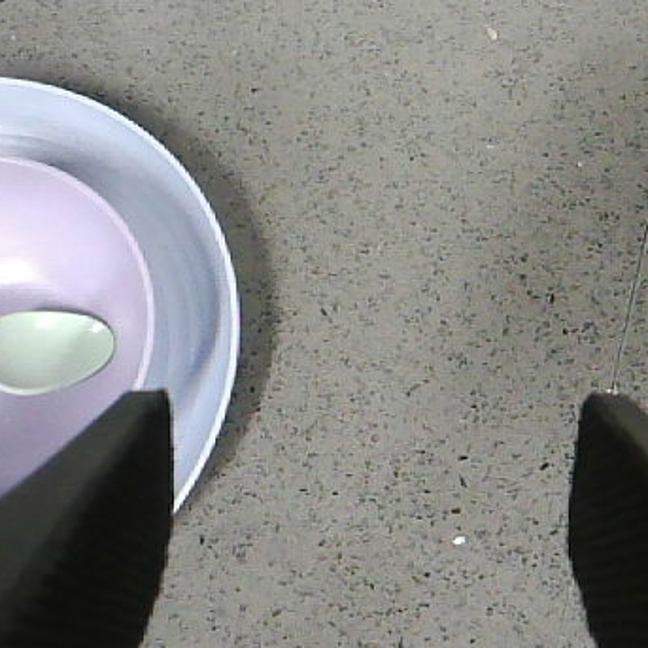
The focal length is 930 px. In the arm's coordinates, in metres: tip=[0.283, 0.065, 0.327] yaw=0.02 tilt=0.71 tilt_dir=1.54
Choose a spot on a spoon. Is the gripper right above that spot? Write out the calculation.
Spoon: at (29, 352)
Going straight down, the gripper lands at: (336, 529)
Offset right in the picture ≈ -0.119 m
Offset up in the picture ≈ 0.062 m
Picture right, in the arm's axes = (cos(yaw), sin(yaw)) = (cos(0.02), sin(0.02)) = (1.000, 0.020)
Picture up, in the arm's axes = (-sin(yaw), cos(yaw)) = (-0.020, 1.000)
Move = offset right × picture right + offset up × picture up = -0.119 × (1.000, 0.020) + 0.062 × (-0.020, 1.000) = (-0.120, 0.060) m
Goal = tip + move = (0.283, 0.065) + (-0.120, 0.060) = (0.163, 0.125) m
Distance to move = √((-0.120)² + 0.060²) = 0.134 m
Lined up (within 0.02 m)? 0.134 ≥ 0.02, so no
